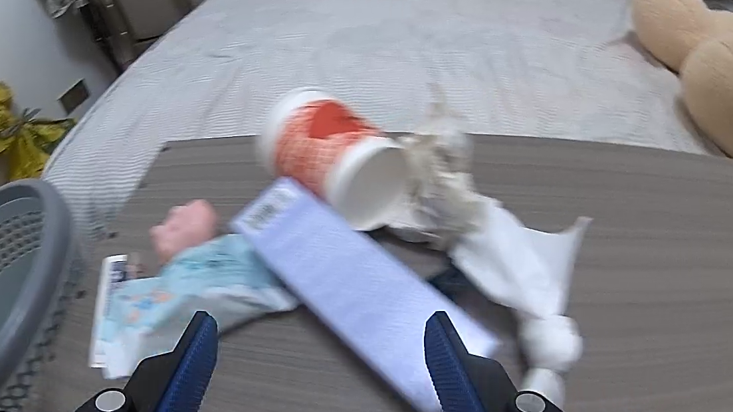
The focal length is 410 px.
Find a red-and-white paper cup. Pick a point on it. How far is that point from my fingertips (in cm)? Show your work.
Where the fingertips would meet: pixel (323, 340), depth ≈ 12.9 cm
Red-and-white paper cup: pixel (312, 138), depth ≈ 22.5 cm
Ahead = object depth - fingertip depth = 22.5 - 12.9 = 9.6 cm
Right of the fingertips ≈ -0.5 cm
Down from the fingertips ≈ -8.6 cm
Straight-line distance = sqrt(ahead^2 + right^2 + down^2) = sqrt(9.6^2 + (-0.5)^2 + (-8.6)^2) = 12.9 cm
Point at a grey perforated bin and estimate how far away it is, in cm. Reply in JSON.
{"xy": [13, 249], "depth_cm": 38.7}
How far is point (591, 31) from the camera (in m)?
0.621
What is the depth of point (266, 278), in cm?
23.2
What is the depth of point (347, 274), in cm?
19.6
